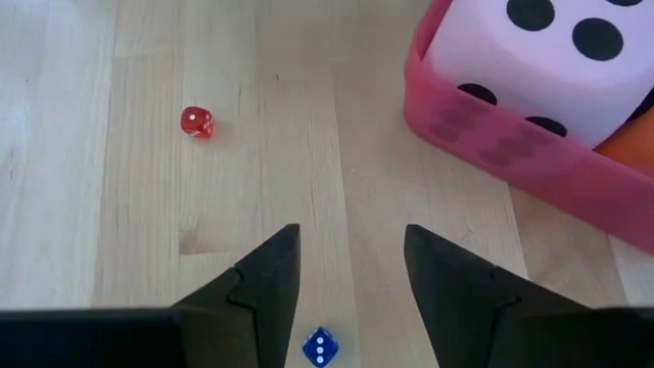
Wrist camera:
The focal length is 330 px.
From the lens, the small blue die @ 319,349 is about 16.1 cm away.
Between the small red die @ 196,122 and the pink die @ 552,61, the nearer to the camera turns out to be the pink die.
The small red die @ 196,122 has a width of 1.8 cm.
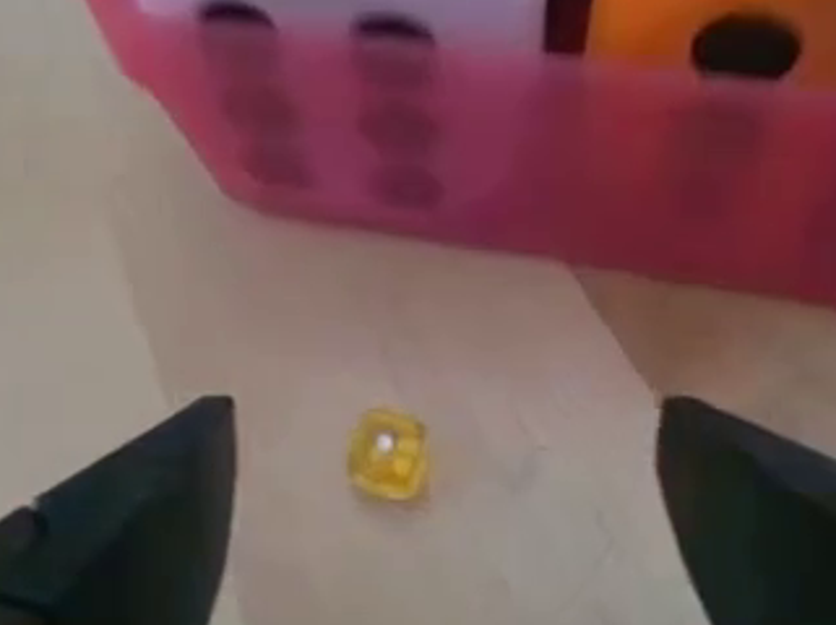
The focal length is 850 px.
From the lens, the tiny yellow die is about 16.8 cm away.
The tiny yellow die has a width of 1.6 cm.
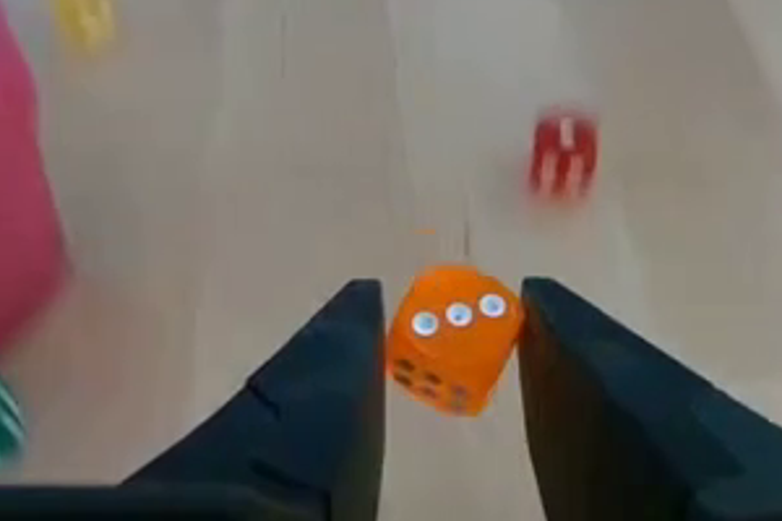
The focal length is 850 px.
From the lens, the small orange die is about 10.0 cm away.
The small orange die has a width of 1.4 cm.
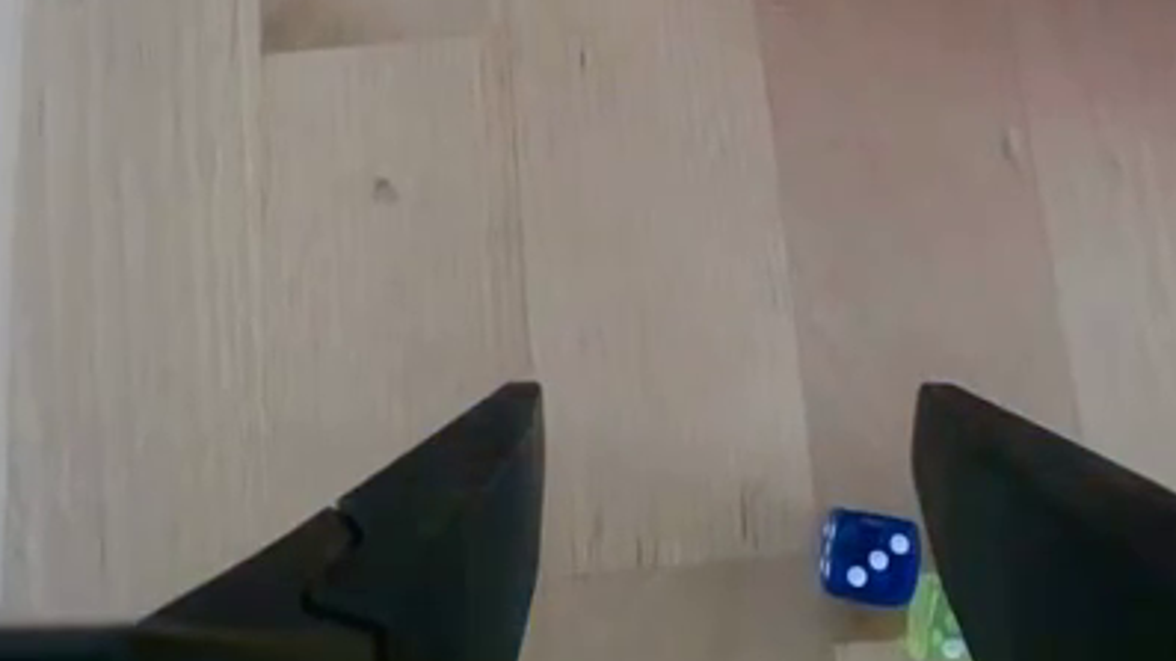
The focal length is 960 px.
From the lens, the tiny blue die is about 15.1 cm away.
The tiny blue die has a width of 1.5 cm.
